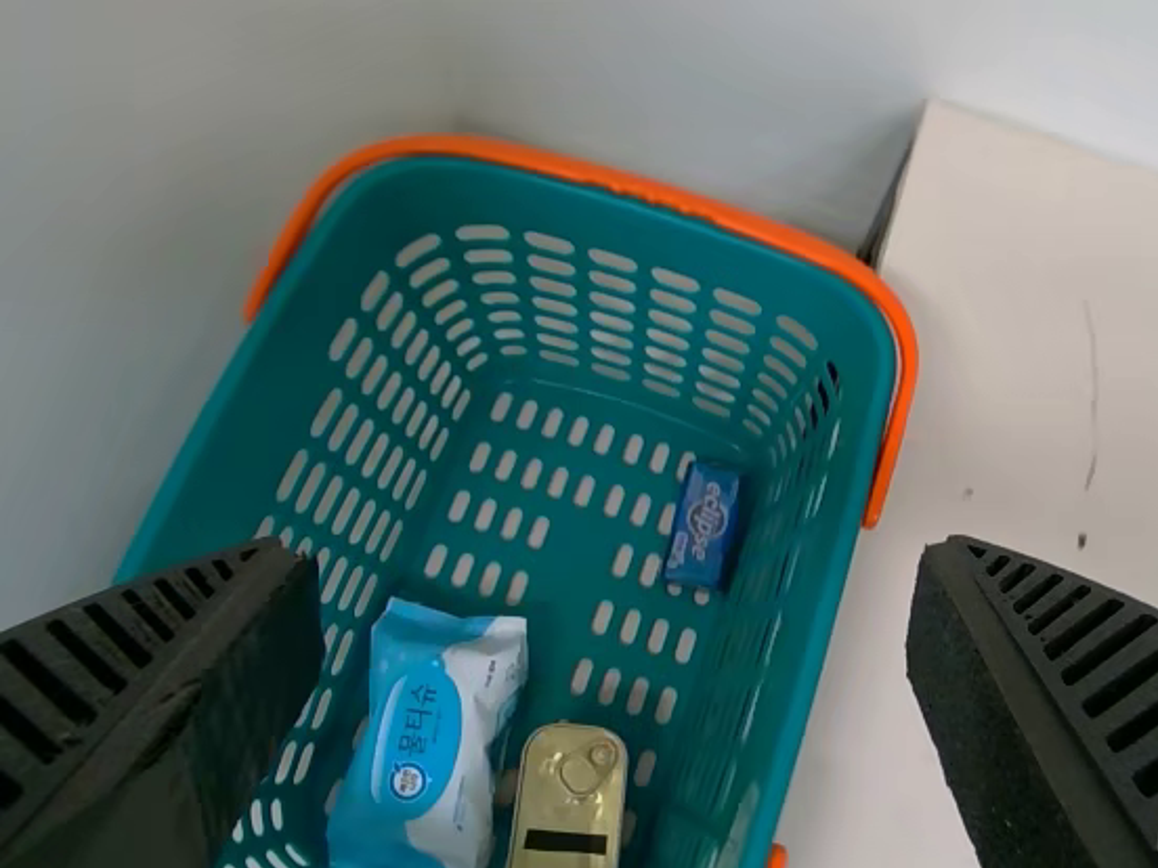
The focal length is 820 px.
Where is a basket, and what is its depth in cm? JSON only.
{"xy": [233, 418], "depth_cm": 32.3}
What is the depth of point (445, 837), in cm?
41.8
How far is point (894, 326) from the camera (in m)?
0.347
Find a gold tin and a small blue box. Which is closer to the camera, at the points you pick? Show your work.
Gold tin: at (565, 825), depth ≈ 42.5 cm
Small blue box: at (705, 527), depth ≈ 50.0 cm
Comparison: 42.5 < 50.0
Answer: gold tin
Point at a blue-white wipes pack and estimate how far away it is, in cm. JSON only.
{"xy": [426, 741], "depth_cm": 42.6}
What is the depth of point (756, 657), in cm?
36.0
